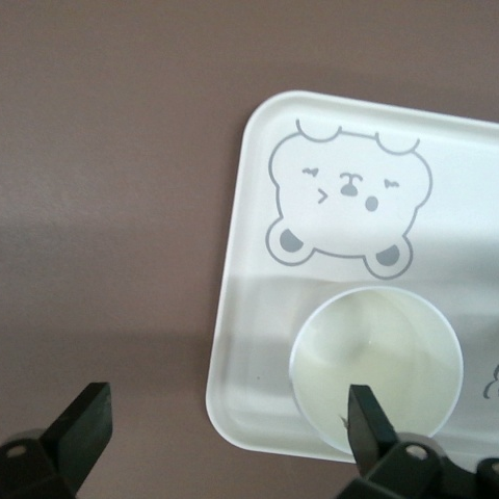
With pixel x increasing to the right, is the image centre's x minus the tray near (x=465, y=215)'s x-coordinate positive or negative? -> negative
If this photo were flipped top-to-bottom, on which side of centre would the cup near (x=379, y=337) be: right or left? -> right
